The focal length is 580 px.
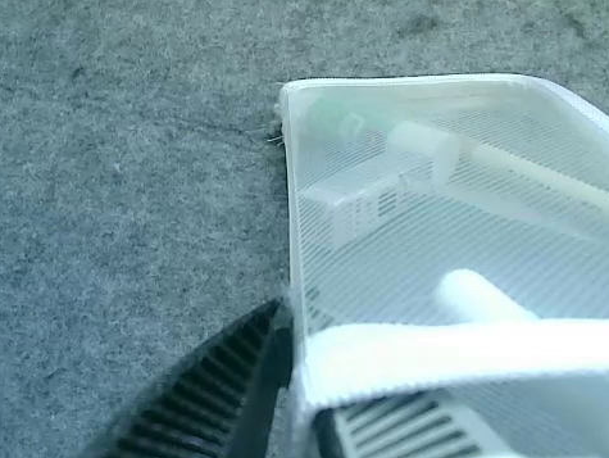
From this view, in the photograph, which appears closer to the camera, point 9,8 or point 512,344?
point 512,344

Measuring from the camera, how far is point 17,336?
27.0 cm

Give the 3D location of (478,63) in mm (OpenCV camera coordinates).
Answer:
(83, -78, 274)

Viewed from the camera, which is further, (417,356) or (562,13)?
(562,13)

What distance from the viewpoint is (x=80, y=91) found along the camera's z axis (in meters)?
0.29

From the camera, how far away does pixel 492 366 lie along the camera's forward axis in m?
0.10

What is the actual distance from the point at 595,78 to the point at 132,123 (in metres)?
0.22

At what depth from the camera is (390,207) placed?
0.24m

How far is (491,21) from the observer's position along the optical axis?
0.913ft

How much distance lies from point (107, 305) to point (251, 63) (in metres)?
0.13

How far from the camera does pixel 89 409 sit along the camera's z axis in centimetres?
26.0

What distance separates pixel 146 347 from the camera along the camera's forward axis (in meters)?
0.26

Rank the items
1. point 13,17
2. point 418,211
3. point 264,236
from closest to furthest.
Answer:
point 418,211, point 264,236, point 13,17

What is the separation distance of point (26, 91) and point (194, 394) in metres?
0.25

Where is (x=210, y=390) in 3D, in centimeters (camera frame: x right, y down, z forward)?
(-1.6, 2.8, 10.1)

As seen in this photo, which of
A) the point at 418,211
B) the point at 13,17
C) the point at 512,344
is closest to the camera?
the point at 512,344

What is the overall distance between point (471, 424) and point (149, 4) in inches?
10.79

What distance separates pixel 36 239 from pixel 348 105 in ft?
0.52

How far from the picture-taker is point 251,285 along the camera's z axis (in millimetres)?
263

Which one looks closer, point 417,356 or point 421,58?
point 417,356

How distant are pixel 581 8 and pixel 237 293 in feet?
0.69

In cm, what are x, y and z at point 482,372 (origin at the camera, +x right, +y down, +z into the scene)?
(3.0, 2.4, 9.7)

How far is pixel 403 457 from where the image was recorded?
8.6 centimetres
